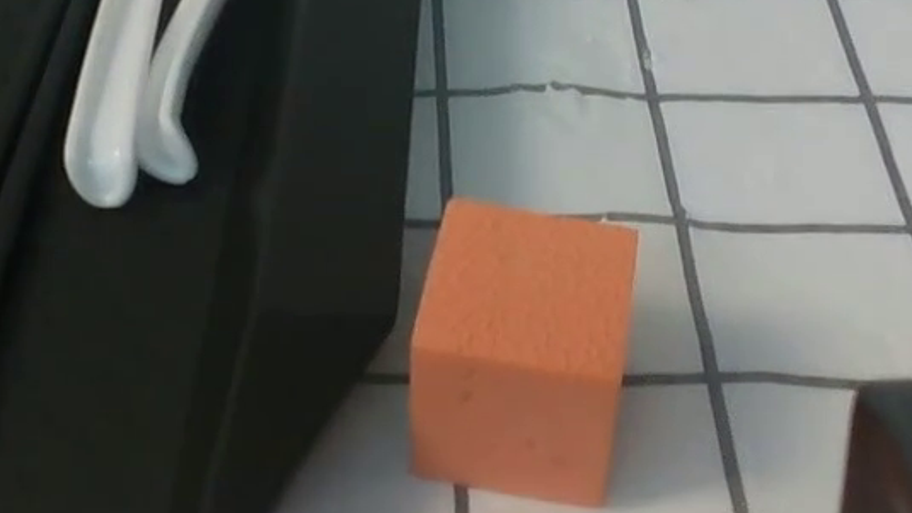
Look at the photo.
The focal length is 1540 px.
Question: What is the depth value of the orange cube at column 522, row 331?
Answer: around 24.2 centimeters

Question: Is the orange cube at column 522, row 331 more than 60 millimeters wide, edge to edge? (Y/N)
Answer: N

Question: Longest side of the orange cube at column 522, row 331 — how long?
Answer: around 4.7 centimeters

